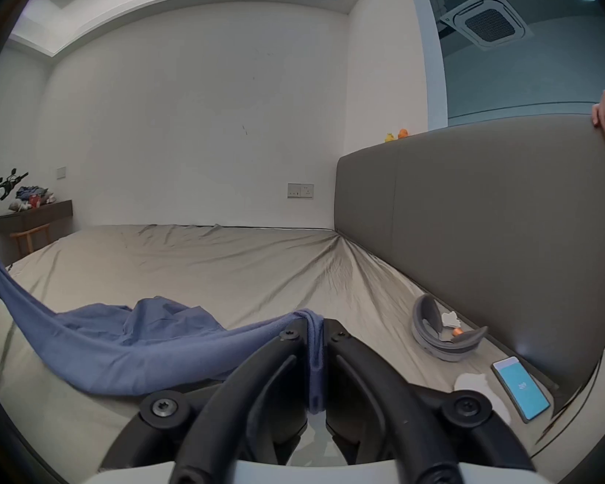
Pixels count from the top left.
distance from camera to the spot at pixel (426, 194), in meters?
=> Around 0.534 m
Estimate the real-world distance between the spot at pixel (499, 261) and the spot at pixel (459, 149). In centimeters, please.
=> Around 29.2 cm
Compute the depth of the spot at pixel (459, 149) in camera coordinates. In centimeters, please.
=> Around 39.0 cm
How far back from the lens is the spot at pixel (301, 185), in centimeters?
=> Around 135.1 cm
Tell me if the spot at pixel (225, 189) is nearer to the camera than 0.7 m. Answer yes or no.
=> No
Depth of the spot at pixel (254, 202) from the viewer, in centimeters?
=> Around 133.4 cm
